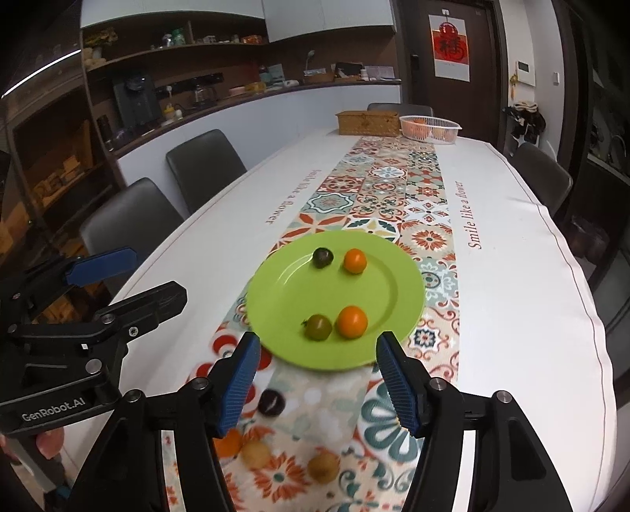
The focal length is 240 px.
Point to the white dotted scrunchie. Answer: can't see any white dotted scrunchie
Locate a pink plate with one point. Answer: not in this picture
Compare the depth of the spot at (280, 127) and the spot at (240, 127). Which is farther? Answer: spot at (280, 127)
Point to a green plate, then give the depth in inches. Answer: (291, 291), 12 inches
